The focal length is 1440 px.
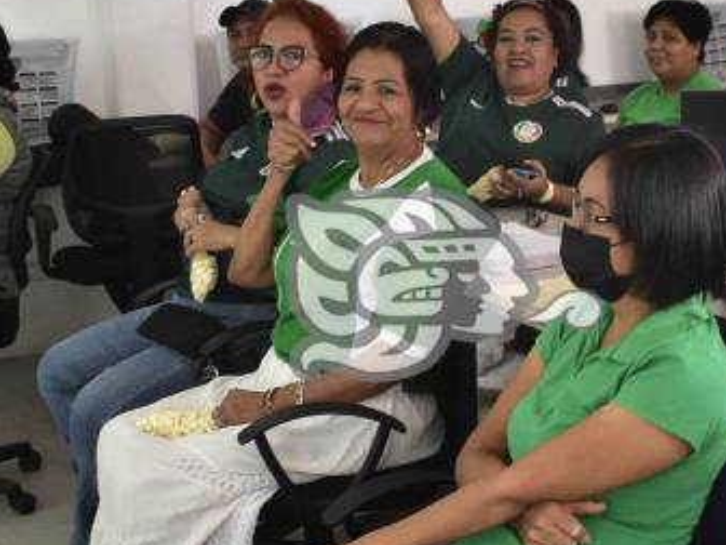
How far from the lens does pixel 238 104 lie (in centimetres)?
514

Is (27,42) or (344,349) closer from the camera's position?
(344,349)

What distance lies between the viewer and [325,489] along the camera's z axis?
2538 mm

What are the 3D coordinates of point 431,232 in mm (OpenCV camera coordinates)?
(126, -74, 2666)

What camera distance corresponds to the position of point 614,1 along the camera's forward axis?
20.6 ft

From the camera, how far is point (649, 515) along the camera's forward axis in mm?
1837

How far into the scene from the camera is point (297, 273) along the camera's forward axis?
9.04 ft

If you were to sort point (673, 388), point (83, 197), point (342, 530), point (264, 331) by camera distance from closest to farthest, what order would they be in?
1. point (673, 388)
2. point (342, 530)
3. point (264, 331)
4. point (83, 197)

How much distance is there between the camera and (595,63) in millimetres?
6277

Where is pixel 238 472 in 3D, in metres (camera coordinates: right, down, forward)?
(-0.22, 0.35, 2.52)

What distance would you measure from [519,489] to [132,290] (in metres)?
2.93

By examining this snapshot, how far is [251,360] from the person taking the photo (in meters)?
2.97

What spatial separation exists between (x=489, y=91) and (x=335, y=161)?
3.99 ft

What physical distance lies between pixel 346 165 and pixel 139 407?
2.25ft

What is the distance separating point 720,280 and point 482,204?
154 centimetres

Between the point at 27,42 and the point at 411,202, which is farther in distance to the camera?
the point at 27,42

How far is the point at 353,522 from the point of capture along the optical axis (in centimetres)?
242

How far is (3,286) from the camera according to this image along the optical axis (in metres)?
3.85

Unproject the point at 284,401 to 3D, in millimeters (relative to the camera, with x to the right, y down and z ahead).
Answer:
(-141, 231, 2602)

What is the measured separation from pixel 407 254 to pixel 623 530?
2.94 ft

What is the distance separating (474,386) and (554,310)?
0.23 m

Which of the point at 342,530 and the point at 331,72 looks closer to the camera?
the point at 342,530

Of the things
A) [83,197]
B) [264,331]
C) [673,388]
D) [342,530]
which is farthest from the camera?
[83,197]
